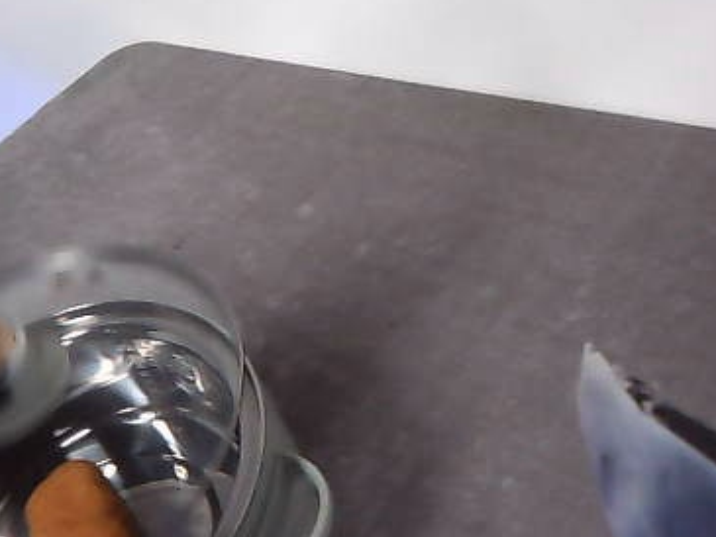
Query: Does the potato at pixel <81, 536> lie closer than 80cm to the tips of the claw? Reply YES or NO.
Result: YES
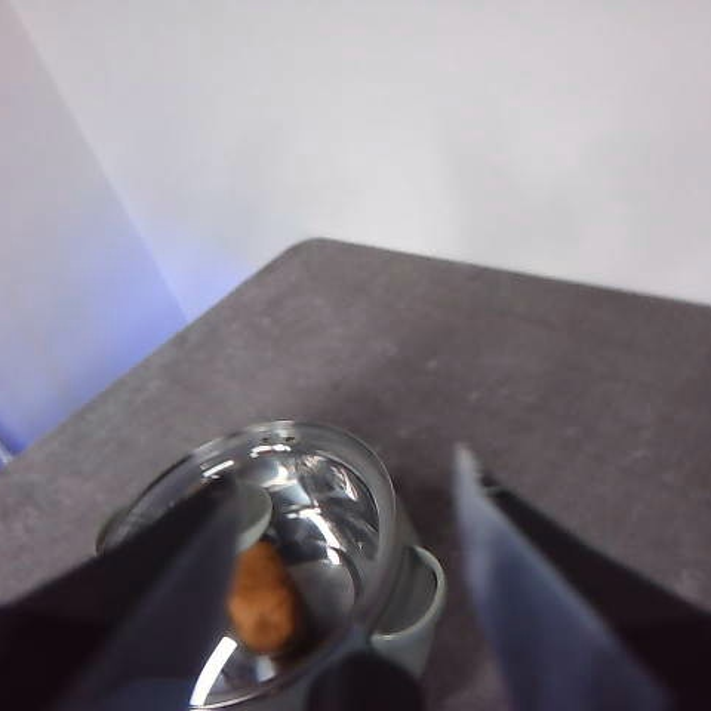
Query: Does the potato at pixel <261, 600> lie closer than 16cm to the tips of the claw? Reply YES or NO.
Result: NO
